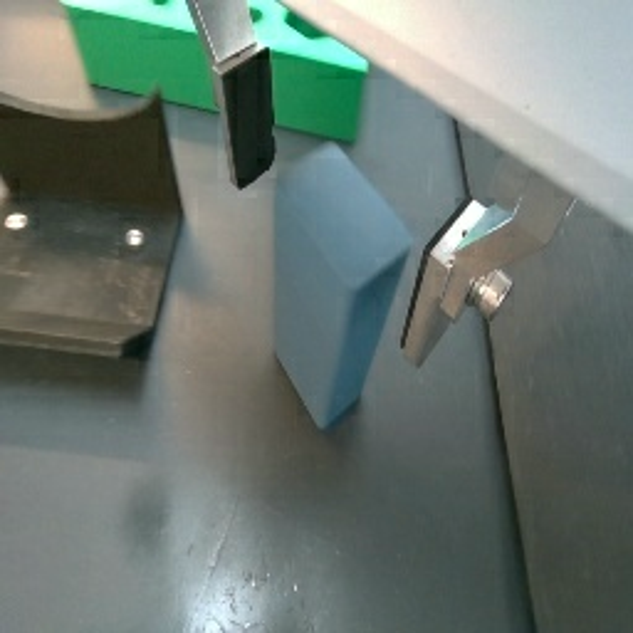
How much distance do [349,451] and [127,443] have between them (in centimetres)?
11.9

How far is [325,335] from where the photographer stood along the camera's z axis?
0.16 meters

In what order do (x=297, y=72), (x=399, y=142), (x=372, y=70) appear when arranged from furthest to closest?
(x=372, y=70) > (x=399, y=142) > (x=297, y=72)

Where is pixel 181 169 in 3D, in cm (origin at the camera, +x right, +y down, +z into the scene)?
(-9.6, -8.3, 29.1)

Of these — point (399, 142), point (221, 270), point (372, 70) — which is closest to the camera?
point (221, 270)

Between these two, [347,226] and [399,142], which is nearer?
[347,226]

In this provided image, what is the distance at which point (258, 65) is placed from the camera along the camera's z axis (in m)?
0.14

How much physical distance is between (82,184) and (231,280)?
0.11 m

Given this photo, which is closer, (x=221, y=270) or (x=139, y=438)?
(x=139, y=438)

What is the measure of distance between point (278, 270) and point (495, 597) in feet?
0.52

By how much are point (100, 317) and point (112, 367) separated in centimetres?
2.4

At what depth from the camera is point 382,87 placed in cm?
35.3

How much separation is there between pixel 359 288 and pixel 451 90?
0.07m

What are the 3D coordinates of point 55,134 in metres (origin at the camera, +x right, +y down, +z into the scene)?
(-0.151, -0.081, 0.227)

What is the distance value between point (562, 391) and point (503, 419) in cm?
3.2

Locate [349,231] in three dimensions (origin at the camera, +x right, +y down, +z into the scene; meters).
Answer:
(0.015, -0.023, 0.141)

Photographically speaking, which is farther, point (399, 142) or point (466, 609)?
point (399, 142)

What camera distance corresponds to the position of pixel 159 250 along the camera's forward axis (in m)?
0.25

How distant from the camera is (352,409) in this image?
22.2 centimetres

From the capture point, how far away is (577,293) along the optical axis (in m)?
0.21

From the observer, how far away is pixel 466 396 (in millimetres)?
230

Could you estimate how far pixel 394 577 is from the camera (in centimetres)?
18.7

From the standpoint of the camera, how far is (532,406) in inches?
8.19
